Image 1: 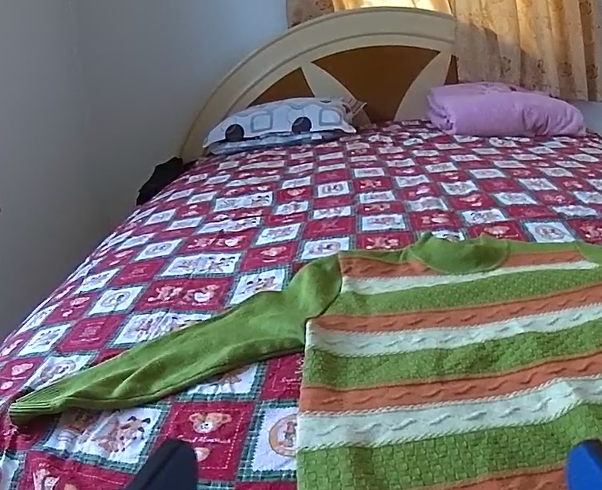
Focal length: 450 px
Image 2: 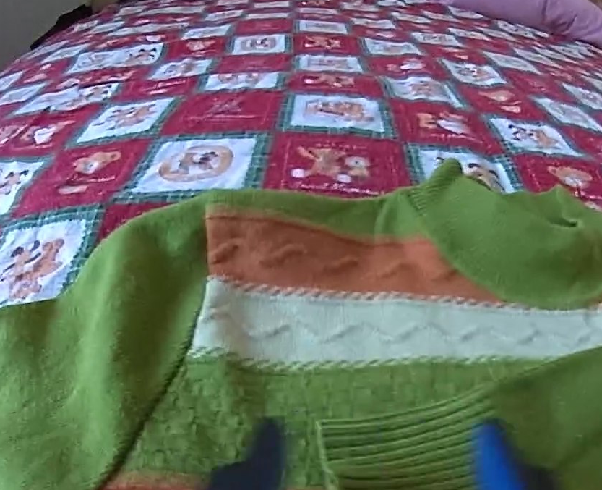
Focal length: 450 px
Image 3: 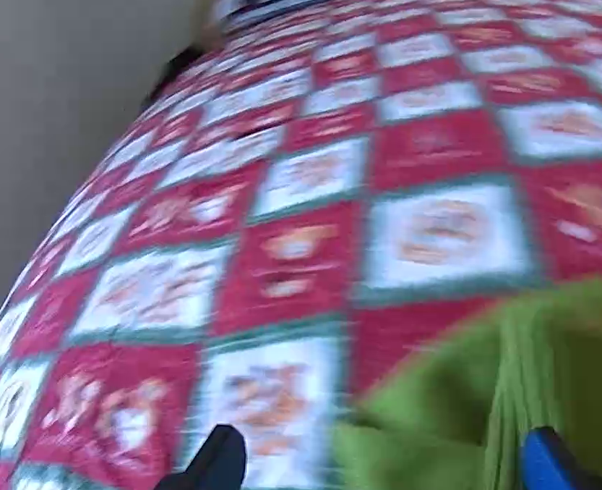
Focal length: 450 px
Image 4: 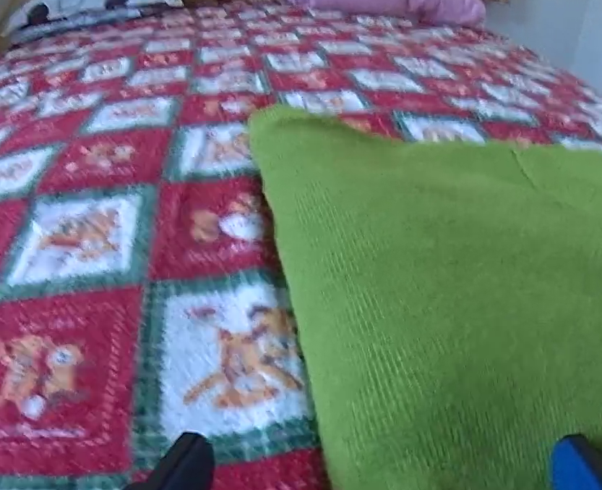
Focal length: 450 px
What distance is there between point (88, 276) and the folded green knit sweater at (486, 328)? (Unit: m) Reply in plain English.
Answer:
Straight-line distance, point (88, 276) to the folded green knit sweater at (486, 328): 0.17 meters.
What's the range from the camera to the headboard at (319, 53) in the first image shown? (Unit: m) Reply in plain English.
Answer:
The estimated depth of the headboard at (319, 53) in the first image shown from the camera is 1.74 meters.
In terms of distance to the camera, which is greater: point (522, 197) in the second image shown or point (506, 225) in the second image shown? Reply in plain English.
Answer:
From the camera's viewpoint, the farther of point (522, 197) in the second image shown and point (506, 225) in the second image shown is point (522, 197) in the second image shown.
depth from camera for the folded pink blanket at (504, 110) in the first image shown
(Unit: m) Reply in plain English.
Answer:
Seen from the camera, the folded pink blanket at (504, 110) in the first image shown lies at a depth of 1.31 meters.
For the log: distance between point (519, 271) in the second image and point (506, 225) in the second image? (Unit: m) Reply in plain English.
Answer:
In the real scene, point (519, 271) in the second image and point (506, 225) in the second image are separated by 0.02 meters, point to point.
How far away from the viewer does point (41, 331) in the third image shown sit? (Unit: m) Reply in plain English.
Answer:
The estimated depth of point (41, 331) in the third image shown from the camera is 0.32 meters.
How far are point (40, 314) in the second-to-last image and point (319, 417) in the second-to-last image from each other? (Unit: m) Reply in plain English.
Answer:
From point (40, 314) in the second-to-last image to point (319, 417) in the second-to-last image it is 0.30 meters.
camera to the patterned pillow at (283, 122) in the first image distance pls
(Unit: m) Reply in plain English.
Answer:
The camera is separated from the patterned pillow at (283, 122) in the first image by 1.55 meters.
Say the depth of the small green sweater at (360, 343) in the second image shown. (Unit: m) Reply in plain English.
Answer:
Measured from the camera, the small green sweater at (360, 343) in the second image shown is 0.16 meters away.
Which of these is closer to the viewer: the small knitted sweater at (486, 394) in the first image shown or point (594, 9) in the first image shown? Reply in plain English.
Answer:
Looking at the small knitted sweater at (486, 394) in the first image shown and point (594, 9) in the first image shown, the camera sits closer to the small knitted sweater at (486, 394) in the first image shown.
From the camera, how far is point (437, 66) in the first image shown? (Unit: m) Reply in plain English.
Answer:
From the lens, point (437, 66) in the first image shown is about 1.68 meters away.
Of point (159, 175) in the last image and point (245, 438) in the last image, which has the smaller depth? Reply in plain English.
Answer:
Of point (159, 175) in the last image and point (245, 438) in the last image, the one in front from the camera's view is point (245, 438) in the last image.
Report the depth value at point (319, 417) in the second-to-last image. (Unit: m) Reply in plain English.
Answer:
From the lens, point (319, 417) in the second-to-last image is about 0.17 meters away.
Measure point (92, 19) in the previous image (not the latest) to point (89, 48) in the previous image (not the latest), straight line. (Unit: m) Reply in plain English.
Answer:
Point (92, 19) in the previous image (not the latest) and point (89, 48) in the previous image (not the latest) are 0.13 meters apart.
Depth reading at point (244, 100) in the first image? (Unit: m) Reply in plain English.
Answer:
The depth at point (244, 100) in the first image is 1.84 meters.
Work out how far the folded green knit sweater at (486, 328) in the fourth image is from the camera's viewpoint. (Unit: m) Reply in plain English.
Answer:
Seen from the camera, the folded green knit sweater at (486, 328) in the fourth image lies at a depth of 0.12 meters.
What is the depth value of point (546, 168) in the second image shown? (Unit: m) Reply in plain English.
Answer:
The z-distance from the camera to point (546, 168) in the second image shown is 0.29 meters.
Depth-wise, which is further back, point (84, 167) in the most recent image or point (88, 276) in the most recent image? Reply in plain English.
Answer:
Between point (84, 167) in the most recent image and point (88, 276) in the most recent image, the greater distance from the camera belongs to point (84, 167) in the most recent image.
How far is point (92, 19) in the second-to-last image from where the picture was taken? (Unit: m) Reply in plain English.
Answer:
In camera coordinates, point (92, 19) in the second-to-last image has a depth of 1.44 meters.
